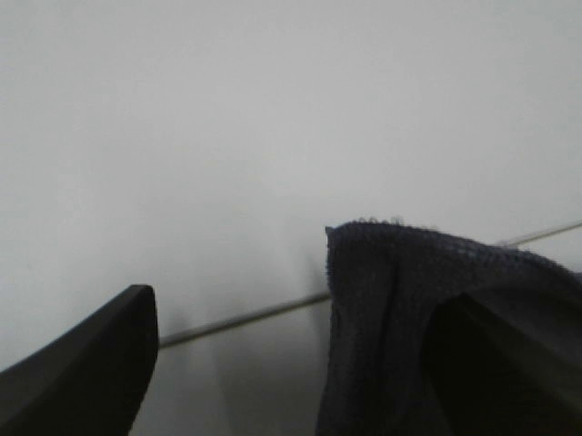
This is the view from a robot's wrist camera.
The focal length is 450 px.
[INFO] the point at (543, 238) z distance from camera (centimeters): 22
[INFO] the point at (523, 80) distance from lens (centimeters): 29
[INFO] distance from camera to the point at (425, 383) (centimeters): 13
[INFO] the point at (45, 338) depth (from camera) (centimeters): 16
